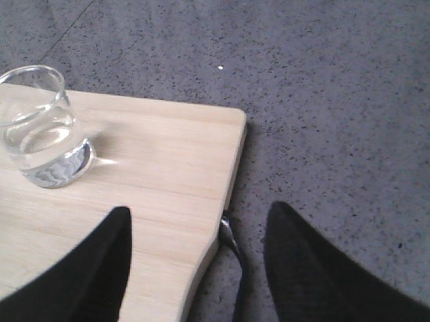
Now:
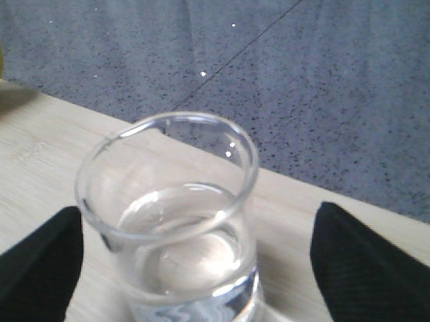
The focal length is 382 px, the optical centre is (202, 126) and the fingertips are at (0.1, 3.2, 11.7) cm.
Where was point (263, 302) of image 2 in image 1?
[95, 156]
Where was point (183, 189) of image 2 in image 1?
[35, 109]
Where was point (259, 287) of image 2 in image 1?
[94, 150]
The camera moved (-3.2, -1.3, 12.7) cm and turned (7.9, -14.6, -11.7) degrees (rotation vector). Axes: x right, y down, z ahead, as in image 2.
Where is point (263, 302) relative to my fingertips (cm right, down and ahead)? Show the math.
In image 1: (95, 156)
Lens distortion: small
Corrected for the turn = (95, 156) rotated by (-7.9, 14.6, 11.7) degrees = (185, 195)
Parallax in y = 195 - 302 = -107 px
Pixels from centre = 195 - 126 = 69 px
Depth = (focal length * move down - pixels from centre * move ahead) / parallax = (382 * (-1.3) - 69 * 12.7) / (-107) = (-496.6 - 876.3) / (-107) = -1372.9 / (-107) = 12.8 cm
Right of the camera = (x - centre x) * depth / focal length = (263 - 202) * 12.8 / 382 = 2.0 cm
Down from the camera = (y - centre y) * depth / focal length = (302 - 126) * 12.8 / 382 = 5.9 cm
From the fingertips = (right, down, depth) - fingertips = (2.0, 5.9, 12.8) - (0.1, 3.2, 11.7) = (1.9, 2.7, 1.1) cm
Would closing now pinch that exact spot? no
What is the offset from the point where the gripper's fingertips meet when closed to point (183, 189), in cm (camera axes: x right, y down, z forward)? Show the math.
In image 1: (35, 109)
Lens distortion: small
Corrected for the turn = (35, 109) rotated by (-7.9, 14.6, 11.7) degrees = (142, 139)
Parallax in y = 139 - 189 = -50 px
Pixels from centre = 139 - 126 = 13 px
Depth = (focal length * move down - pixels from centre * move ahead) / parallax = (382 * (-1.3) - 13 * 12.7) / (-50) = (-496.6 - 165.1) / (-50) = -661.7 / (-50) = 13.2 cm
Right of the camera = (x - centre x) * depth / focal length = (183 - 202) * 13.2 / 382 = -0.7 cm
Down from the camera = (y - centre y) * depth / focal length = (189 - 126) * 13.2 / 382 = 2.2 cm
From the fingertips = (right, down, depth) - fingertips = (-0.7, 2.2, 13.2) - (0.1, 3.2, 11.7) = (-0.8, -1.0, 1.5) cm
Would closing now pinch that exact spot? no
